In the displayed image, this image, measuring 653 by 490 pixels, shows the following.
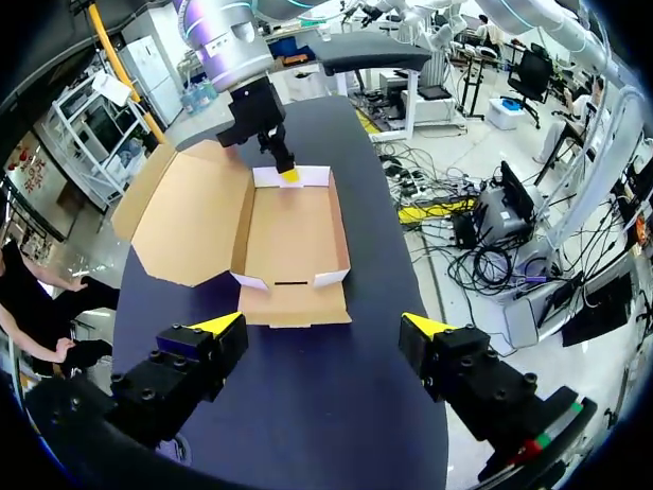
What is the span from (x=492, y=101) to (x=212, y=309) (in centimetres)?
274.4

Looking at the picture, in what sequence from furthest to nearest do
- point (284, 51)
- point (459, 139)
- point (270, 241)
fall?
point (284, 51), point (459, 139), point (270, 241)

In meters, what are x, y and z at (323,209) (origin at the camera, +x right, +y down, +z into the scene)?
(-0.005, -0.061, 0.381)

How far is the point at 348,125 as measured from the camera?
524 mm

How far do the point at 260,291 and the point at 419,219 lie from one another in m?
1.083

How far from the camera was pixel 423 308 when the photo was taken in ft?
0.966

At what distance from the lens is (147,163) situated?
218 millimetres

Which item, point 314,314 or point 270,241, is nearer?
point 314,314

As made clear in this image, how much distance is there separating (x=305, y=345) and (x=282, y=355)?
3.8 centimetres

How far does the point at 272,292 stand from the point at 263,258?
57 mm

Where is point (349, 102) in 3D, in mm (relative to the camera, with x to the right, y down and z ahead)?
(73, -445, 596)

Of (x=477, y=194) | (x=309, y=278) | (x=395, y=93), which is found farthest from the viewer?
(x=395, y=93)

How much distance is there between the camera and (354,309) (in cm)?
30.9

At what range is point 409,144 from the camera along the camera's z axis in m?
1.553

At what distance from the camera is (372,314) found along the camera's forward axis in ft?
0.991

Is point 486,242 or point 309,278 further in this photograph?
point 486,242

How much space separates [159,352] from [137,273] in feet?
1.710

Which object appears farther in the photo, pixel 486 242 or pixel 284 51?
pixel 284 51

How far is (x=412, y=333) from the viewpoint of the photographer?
10.8cm

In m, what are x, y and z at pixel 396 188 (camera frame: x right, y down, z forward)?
(0.439, -0.350, 1.312)

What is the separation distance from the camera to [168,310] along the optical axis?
0.349 metres

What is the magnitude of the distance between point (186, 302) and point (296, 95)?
7.582 feet

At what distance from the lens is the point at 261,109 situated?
0.262 meters
